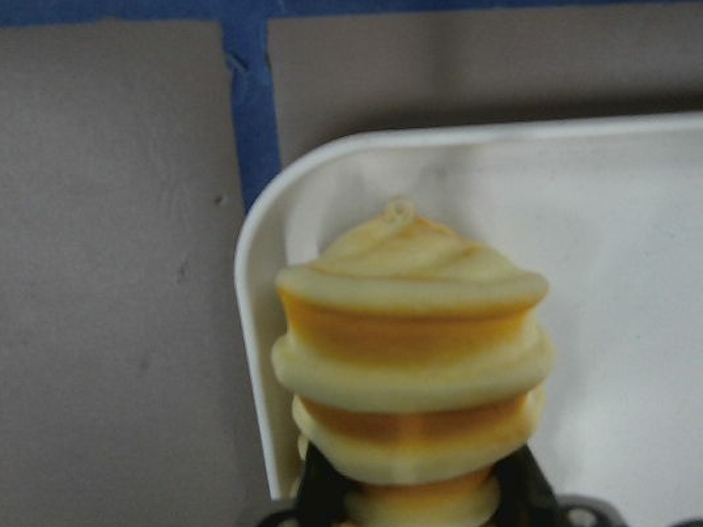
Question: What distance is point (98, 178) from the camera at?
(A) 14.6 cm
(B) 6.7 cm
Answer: (A)

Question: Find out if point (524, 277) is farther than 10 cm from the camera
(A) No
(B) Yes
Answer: (B)

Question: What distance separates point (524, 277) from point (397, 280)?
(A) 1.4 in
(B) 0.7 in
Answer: (A)

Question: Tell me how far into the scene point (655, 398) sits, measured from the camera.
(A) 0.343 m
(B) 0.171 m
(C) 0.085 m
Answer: (B)

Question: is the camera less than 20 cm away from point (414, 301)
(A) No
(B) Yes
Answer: (B)

